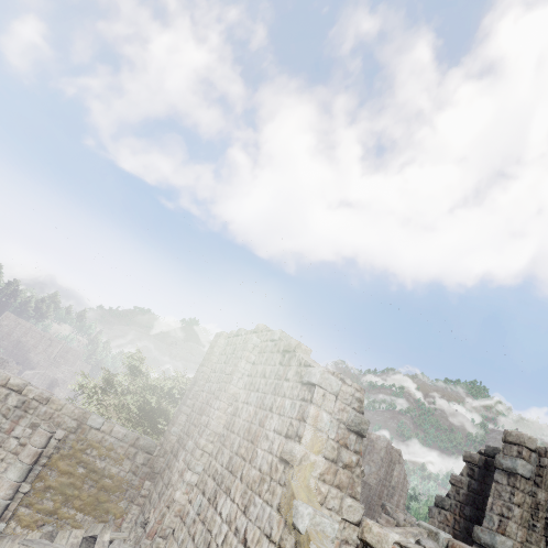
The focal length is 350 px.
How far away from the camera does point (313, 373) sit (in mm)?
9249

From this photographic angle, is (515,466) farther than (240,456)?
Yes

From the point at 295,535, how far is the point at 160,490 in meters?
9.93

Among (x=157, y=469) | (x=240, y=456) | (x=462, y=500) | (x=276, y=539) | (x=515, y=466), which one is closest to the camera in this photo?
(x=276, y=539)

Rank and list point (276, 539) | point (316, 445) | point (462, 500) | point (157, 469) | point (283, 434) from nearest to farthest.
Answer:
point (276, 539), point (316, 445), point (283, 434), point (462, 500), point (157, 469)

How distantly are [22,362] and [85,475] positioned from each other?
8004cm

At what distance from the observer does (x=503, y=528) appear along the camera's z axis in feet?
35.8

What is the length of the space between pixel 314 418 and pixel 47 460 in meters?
12.3

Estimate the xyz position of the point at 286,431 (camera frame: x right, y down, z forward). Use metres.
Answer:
(0.32, 4.06, 8.87)

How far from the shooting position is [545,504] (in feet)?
37.2

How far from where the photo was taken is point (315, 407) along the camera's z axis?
8.64 meters

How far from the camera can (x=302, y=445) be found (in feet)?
26.5

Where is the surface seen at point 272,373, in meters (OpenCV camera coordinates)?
(-0.06, 3.34, 11.44)

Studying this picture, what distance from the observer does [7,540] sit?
42.3 feet

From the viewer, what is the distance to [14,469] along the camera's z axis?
43.6 ft

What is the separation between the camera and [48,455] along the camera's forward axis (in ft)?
46.1

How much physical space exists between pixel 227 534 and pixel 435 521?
9.94 meters

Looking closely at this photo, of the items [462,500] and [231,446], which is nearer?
[231,446]

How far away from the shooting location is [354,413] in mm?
9302

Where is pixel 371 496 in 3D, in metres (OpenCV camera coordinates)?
(7.02, 16.30, 25.32)

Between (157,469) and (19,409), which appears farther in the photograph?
(157,469)

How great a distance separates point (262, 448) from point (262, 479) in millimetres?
868

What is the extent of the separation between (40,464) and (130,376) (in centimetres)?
978
